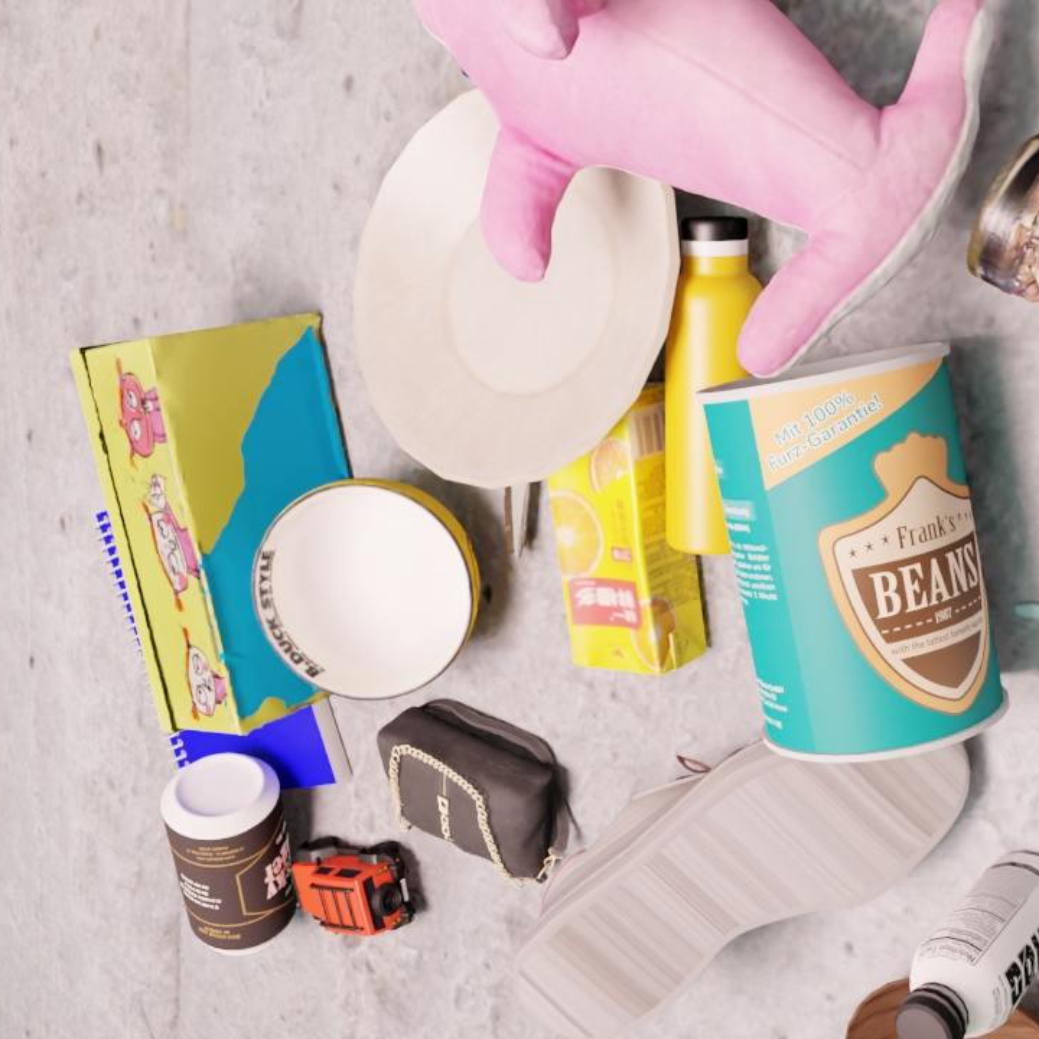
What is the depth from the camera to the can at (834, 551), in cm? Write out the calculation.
Edge pixels: (821, 361), (892, 756)
Real size across the line of sight ≈ 16.0 cm
Size in pixels = √((892 − 821)² + (756 − 361)²) = 401 px
Focal length ≈ 1320 px
Depth = focal length × real size ÷ size in pixels = 1320 × 16.0 ÷ 401 = 52.7 cm
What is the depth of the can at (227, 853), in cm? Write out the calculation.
Edge pixels: (208, 755), (256, 949)
Real size across the line of sight ≈ 12.9 cm
Size in pixels = √((256 − 208)² + (949 − 755)²) = 200 px
Depth = focal length × real size ÷ size in pixels = 1320 × 12.9 ÷ 200 = 85.1 cm
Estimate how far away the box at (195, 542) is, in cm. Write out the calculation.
Edge pixels: (195, 332), (272, 720)
Real size across the line of sight ≈ 22.4 cm
Size in pixels = √((272 − 195)² + (720 − 332)²) = 396 px
Depth = focal length × real size ÷ size in pixels = 1320 × 22.4 ÷ 396 = 74.7 cm
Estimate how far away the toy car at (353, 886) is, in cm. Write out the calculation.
Edge pixels: (295, 886), (408, 886)
Real size across the line of sight ≈ 7.1 cm
Size in pixels = 408 − 295 = 113 px
Depth = focal length × real size ÷ size in pixels = 1320 × 7.1 ÷ 113 = 82.9 cm
